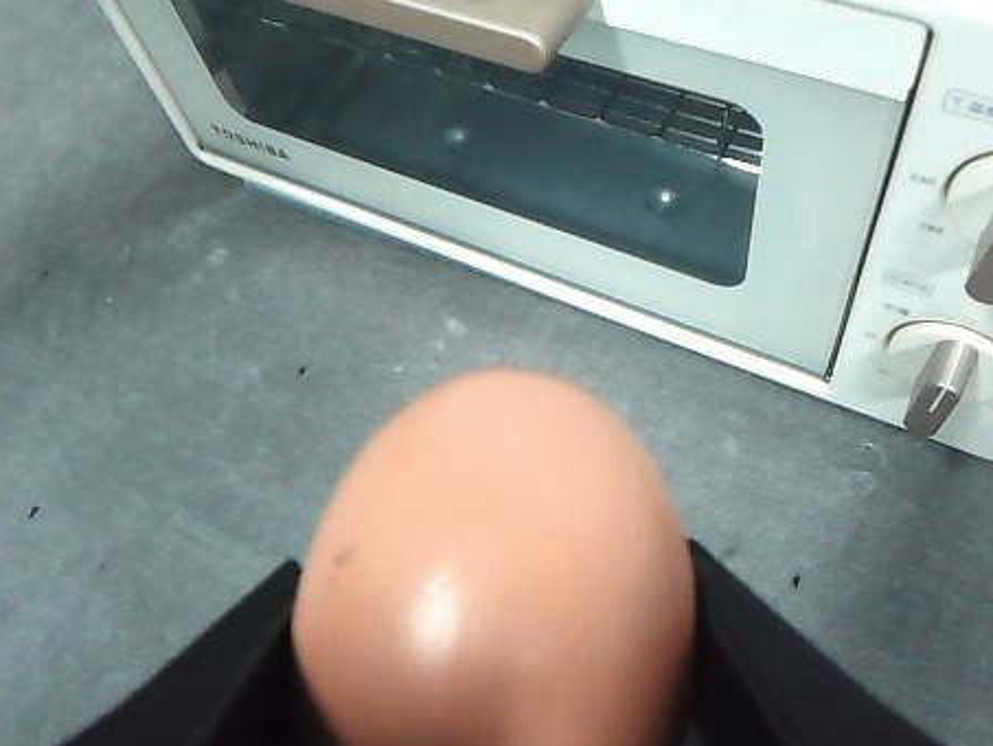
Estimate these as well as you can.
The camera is 35.4 centimetres above the floor.
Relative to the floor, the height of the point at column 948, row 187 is 15.0 centimetres.
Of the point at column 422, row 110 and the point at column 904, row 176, the point at column 904, row 176 is higher.
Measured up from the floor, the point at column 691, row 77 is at 16.2 centimetres.
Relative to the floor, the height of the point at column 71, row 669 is 0.0 centimetres.
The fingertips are 23.4 centimetres off the floor.
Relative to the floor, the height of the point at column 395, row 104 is 2.1 centimetres.
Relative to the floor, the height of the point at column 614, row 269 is 5.5 centimetres.
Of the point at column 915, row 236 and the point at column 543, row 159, the point at column 915, row 236 is higher.
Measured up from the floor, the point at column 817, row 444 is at 0.0 centimetres.
